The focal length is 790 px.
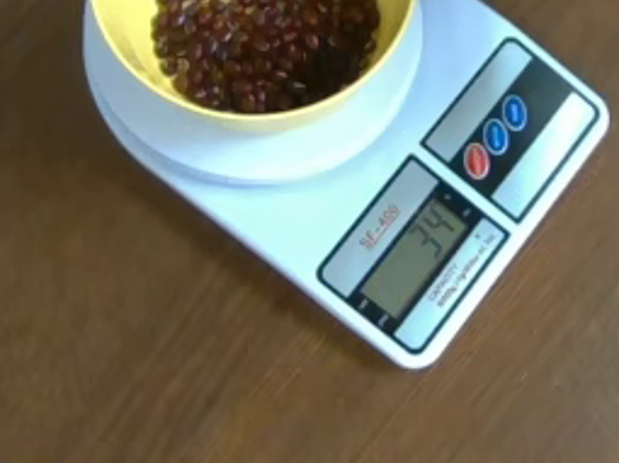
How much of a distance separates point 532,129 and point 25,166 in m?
0.228

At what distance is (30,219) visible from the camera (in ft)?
1.195

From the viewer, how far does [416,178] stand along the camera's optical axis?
0.339 metres

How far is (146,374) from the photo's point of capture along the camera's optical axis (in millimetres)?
344

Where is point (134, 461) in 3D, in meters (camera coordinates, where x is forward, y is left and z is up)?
(0.335, 0.072, -0.096)

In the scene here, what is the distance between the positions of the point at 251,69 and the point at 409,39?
2.69 inches

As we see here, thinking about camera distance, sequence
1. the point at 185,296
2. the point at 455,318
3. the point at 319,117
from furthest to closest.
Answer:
the point at 185,296 → the point at 455,318 → the point at 319,117

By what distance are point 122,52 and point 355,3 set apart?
99 mm

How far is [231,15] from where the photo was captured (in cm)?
33.4

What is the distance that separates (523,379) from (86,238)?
202 millimetres

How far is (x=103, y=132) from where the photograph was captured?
37.3cm

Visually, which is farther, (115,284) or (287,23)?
(115,284)

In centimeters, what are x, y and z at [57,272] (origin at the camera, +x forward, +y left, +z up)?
(35.7, 10.8, -1.8)

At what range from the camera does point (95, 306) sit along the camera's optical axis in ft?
1.158

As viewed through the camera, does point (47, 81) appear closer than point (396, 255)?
No

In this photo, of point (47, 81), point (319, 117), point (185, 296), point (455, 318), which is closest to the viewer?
point (319, 117)

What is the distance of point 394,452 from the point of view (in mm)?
331

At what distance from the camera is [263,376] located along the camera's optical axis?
0.342 m

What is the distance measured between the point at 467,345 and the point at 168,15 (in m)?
0.187

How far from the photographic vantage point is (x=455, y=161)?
34.1cm

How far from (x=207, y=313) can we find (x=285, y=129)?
0.093 m

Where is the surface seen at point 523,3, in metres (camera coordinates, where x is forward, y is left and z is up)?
(0.381, -0.105, 0.112)
